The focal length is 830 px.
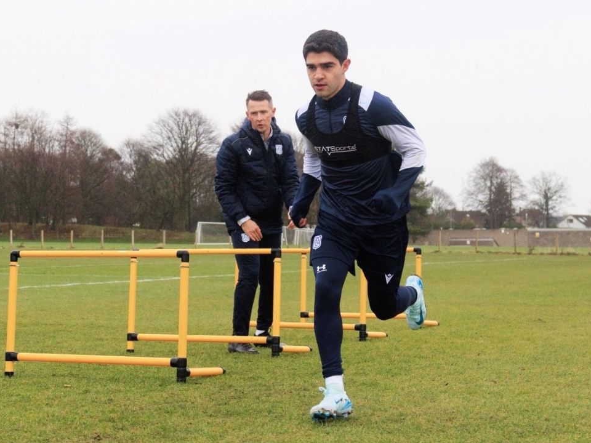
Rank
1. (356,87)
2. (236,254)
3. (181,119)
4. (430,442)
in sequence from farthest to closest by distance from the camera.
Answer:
(181,119)
(236,254)
(356,87)
(430,442)

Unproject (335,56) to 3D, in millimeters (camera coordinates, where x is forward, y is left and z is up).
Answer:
(4576, -219, 906)

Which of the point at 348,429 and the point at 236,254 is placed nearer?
the point at 348,429

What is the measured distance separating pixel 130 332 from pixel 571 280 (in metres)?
14.6

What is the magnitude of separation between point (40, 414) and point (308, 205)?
201 centimetres

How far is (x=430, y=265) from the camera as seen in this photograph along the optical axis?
97.4 ft

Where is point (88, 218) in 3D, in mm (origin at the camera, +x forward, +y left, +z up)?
(79037, 19574, 322)

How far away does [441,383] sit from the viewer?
565cm

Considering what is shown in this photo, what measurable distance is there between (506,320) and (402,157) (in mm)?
5949

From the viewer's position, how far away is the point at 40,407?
15.7ft

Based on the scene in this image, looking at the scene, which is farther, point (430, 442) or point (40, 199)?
point (40, 199)

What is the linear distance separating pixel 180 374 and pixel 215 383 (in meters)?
0.25

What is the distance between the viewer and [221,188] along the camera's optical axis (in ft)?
23.3

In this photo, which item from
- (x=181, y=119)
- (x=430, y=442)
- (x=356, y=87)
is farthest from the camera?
(x=181, y=119)

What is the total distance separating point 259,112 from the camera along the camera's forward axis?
7073mm

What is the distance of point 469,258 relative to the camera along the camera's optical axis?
3825 cm

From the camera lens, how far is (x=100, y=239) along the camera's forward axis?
238 feet

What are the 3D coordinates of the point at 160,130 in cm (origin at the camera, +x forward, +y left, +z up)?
(7473, 1206, 820)

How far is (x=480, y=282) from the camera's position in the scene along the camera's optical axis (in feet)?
61.7

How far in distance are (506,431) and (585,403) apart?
3.08 feet

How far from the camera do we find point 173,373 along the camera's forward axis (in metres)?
6.02

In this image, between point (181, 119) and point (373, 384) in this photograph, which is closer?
point (373, 384)

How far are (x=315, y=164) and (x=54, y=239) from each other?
6740 centimetres
